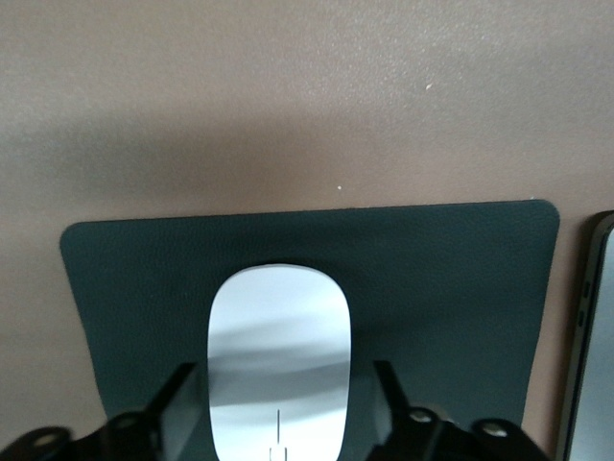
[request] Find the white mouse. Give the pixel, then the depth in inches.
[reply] column 278, row 355, 5.9 inches
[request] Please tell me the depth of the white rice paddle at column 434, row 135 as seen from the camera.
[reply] can't see any white rice paddle
